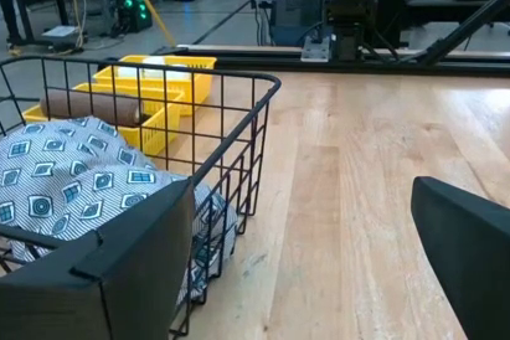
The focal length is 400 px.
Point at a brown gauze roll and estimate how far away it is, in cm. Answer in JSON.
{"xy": [75, 102], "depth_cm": 45.2}
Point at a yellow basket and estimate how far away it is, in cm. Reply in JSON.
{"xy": [153, 127], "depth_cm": 45.7}
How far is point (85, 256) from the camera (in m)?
0.06
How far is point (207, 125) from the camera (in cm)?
55.7
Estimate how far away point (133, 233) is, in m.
0.07
